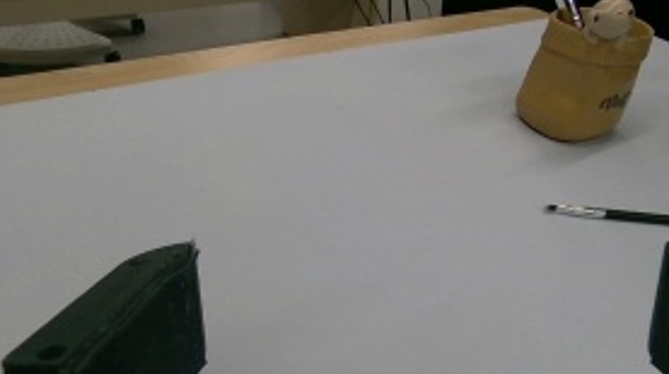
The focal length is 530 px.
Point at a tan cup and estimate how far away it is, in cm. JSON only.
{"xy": [580, 78], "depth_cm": 36.0}
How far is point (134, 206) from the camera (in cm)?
28.7
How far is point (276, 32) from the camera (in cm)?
215.7
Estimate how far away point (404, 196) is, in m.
0.32
